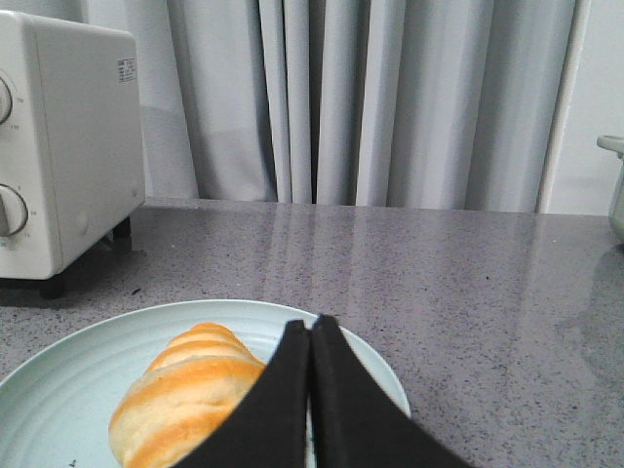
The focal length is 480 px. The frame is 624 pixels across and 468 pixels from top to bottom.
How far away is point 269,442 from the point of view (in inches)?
2.60

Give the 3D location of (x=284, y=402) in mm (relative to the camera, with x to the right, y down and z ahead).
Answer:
(-5, 29, 77)

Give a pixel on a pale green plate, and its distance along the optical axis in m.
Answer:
(89, 362), 0.279 m

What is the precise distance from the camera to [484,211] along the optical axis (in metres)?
0.728

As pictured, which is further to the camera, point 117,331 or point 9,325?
point 9,325

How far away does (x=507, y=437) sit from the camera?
25.4cm

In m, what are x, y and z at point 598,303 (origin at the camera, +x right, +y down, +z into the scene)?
(0.241, 0.068, 0.412)

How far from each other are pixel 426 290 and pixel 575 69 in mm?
408

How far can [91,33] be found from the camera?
1.262 feet

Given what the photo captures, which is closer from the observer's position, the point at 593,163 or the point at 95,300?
the point at 95,300

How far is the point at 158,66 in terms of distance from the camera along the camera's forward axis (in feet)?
2.063

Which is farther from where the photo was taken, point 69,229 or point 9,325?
point 69,229

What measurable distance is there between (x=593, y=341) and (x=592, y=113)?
1.343ft

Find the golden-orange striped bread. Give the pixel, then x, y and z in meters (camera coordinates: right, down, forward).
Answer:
(186, 395), at (-0.054, 0.072, 0.202)

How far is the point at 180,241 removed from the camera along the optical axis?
0.510m

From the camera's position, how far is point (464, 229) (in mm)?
595

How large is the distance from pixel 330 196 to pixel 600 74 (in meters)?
0.389

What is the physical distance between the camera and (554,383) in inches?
11.80

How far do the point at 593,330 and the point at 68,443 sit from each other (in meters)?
0.358
